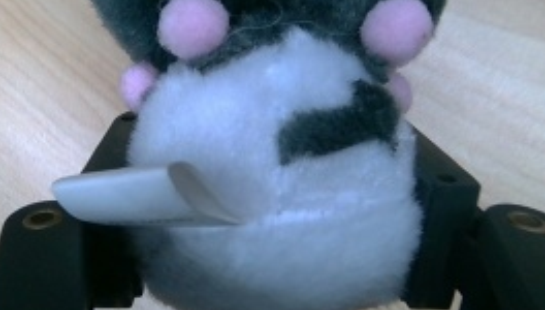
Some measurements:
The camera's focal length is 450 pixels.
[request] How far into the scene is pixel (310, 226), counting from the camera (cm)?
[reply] ~6.0cm
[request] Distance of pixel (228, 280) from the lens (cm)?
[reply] ~6.3cm
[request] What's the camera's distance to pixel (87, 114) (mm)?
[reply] ~177mm
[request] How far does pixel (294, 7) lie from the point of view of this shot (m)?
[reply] ~0.061m
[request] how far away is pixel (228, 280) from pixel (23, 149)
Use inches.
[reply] ~5.9in
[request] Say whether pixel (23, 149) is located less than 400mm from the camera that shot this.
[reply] yes
